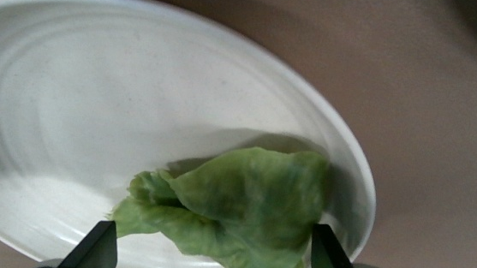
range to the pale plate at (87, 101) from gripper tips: 8.9cm.
